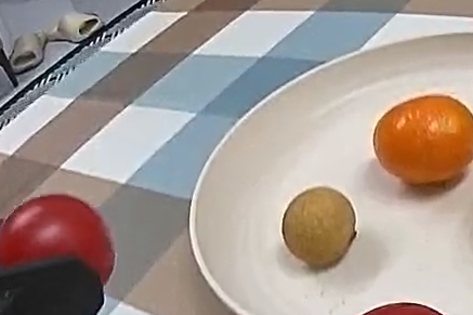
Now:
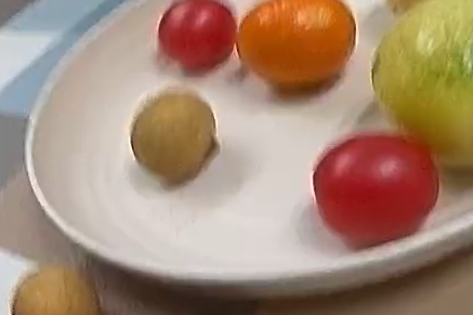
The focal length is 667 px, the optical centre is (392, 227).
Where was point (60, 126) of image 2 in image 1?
[215, 212]
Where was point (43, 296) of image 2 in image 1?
out of view
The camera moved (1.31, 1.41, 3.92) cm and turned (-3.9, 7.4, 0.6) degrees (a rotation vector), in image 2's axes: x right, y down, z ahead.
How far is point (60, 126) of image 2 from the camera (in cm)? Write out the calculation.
In image 1: (215, 212)
Lens distortion: too large to triangulate
Depth by eye ≈ 22.1 cm
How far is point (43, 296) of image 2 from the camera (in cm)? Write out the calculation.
In image 1: out of view, so can't triangulate
Depth by eye ≈ 16.1 cm
